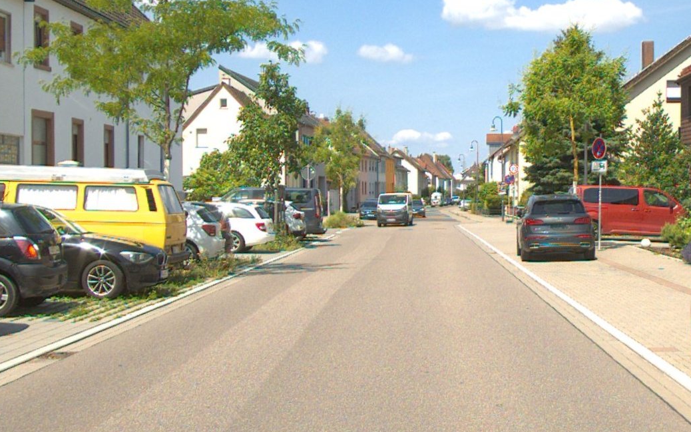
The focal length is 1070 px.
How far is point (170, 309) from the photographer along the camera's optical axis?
16.4 m

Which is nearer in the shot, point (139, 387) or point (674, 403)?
point (674, 403)

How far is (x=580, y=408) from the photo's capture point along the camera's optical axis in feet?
26.1

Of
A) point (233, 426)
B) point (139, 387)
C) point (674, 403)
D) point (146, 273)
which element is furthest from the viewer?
point (146, 273)

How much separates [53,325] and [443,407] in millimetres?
7589

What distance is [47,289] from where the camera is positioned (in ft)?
48.9

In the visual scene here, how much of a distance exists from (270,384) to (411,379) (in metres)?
1.20

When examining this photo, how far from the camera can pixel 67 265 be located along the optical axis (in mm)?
15817

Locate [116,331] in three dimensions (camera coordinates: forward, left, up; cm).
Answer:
(1368, 281, -136)

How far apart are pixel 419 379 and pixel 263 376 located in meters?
1.38

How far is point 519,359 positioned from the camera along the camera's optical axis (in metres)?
10.5

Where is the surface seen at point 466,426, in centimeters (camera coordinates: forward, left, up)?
(740, -84, -138)

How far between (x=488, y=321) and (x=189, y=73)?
1048cm

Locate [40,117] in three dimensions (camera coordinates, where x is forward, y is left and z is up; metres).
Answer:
(33.83, 9.23, 2.87)

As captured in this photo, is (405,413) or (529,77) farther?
(529,77)

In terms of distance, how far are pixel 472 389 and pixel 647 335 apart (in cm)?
417

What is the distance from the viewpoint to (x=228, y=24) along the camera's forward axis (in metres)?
21.1

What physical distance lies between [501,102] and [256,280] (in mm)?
13652

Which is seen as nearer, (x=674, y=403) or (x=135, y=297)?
(x=674, y=403)

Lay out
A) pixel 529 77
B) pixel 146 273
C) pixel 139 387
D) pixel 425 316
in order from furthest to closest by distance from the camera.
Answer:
pixel 529 77 → pixel 146 273 → pixel 425 316 → pixel 139 387

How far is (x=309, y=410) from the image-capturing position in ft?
26.2

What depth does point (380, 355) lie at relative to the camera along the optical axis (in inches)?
424

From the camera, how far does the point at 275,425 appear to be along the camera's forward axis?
7.51 m
